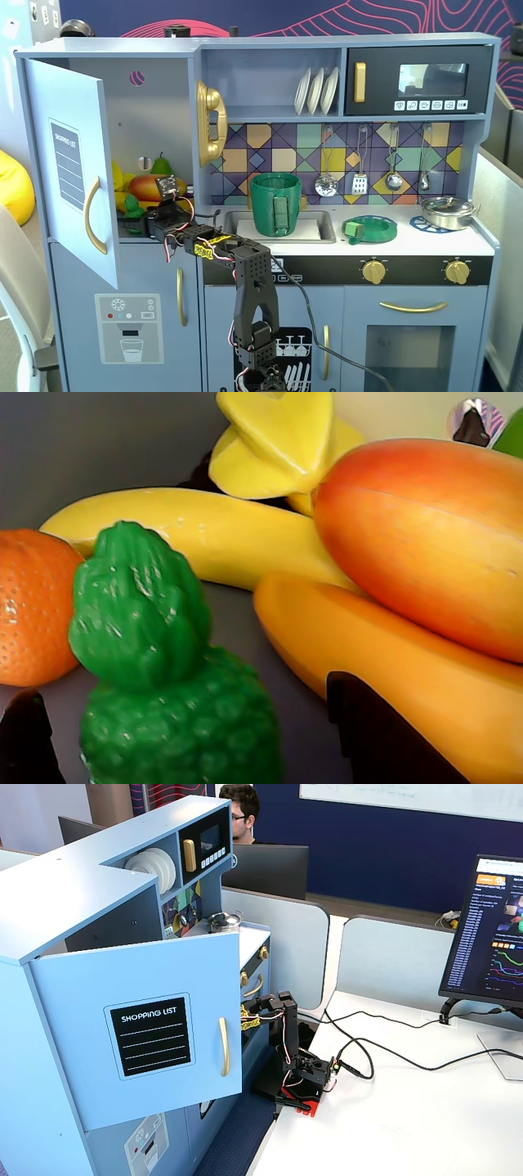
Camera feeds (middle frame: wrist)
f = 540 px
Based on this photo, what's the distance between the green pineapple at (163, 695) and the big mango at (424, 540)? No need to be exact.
7 centimeters
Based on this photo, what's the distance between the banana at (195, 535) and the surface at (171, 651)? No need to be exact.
11 centimeters
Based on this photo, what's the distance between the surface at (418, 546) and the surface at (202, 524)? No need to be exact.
9 centimeters
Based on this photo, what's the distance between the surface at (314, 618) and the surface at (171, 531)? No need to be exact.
7 centimeters
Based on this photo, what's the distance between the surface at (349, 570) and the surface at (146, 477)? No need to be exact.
14 centimeters
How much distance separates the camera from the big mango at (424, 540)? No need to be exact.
13 centimeters
